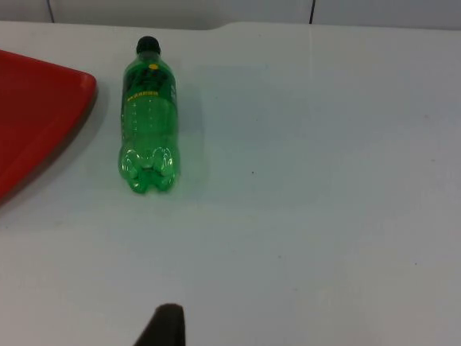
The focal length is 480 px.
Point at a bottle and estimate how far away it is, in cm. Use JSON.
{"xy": [149, 151], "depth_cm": 47.9}
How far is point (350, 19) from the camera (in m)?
0.735
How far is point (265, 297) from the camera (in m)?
0.432
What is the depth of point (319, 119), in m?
0.590
